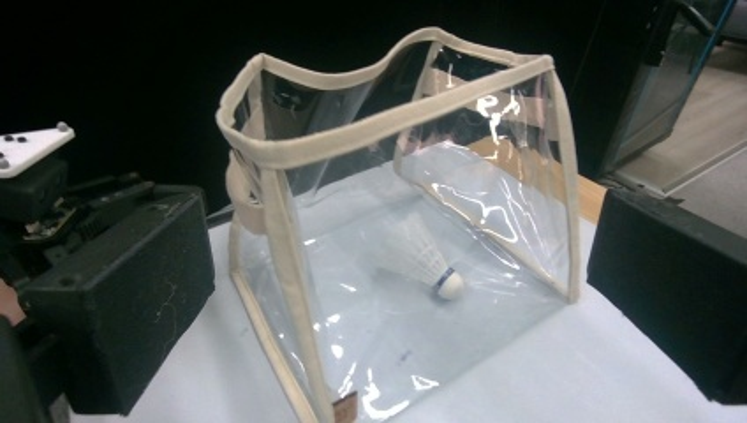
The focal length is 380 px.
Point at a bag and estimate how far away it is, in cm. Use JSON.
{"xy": [400, 175], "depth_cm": 43.7}
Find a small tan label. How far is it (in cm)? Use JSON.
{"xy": [346, 404], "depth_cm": 22.3}
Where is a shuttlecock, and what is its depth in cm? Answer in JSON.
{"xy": [406, 254], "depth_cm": 38.8}
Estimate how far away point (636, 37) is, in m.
1.22
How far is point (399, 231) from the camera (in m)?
0.42
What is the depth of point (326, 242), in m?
0.41
